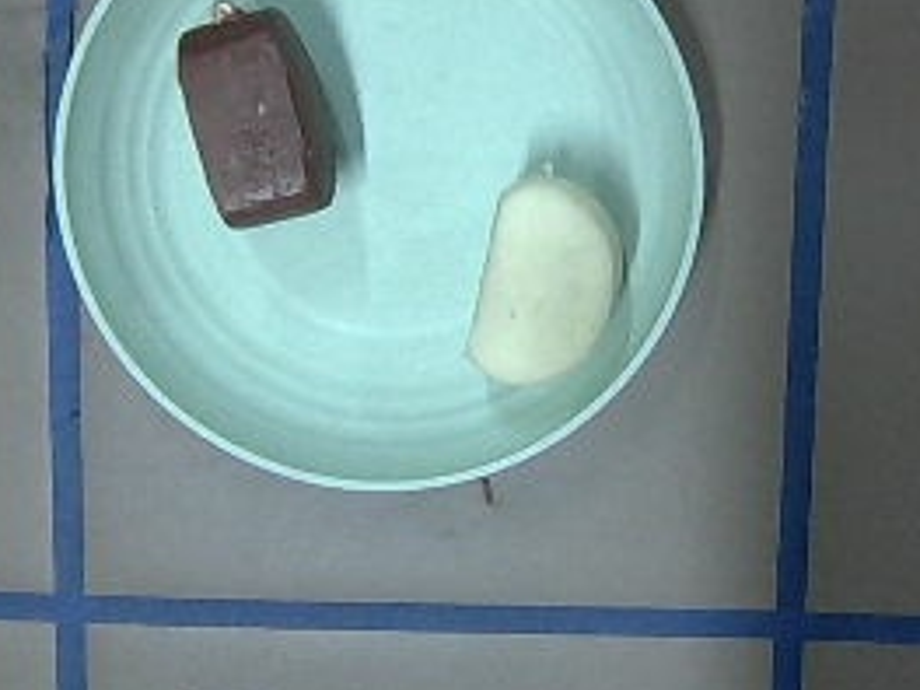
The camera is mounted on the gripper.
Query: Edge to edge, how wide is the bun located at (257, 113), in cm? Number only.
Result: 3.8
Query: Quick one: depth of the bun located at (257, 113), in cm? Number only.
Result: 47.6
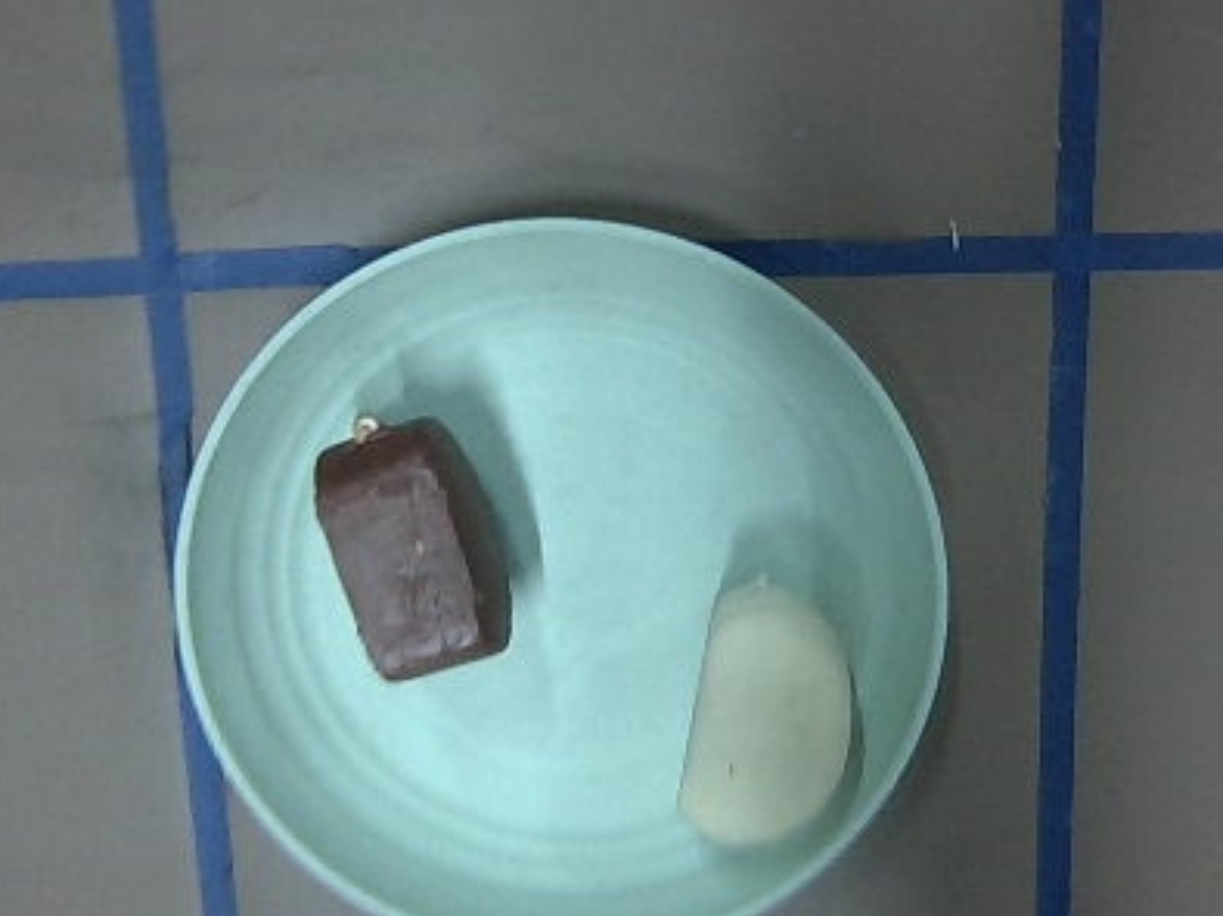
Query: Edge to edge, how wide is the cream bun located at (765, 715), in cm? Number only.
Result: 4.0
Query: Quick one: depth of the cream bun located at (765, 715), in cm? Number only.
Result: 36.3
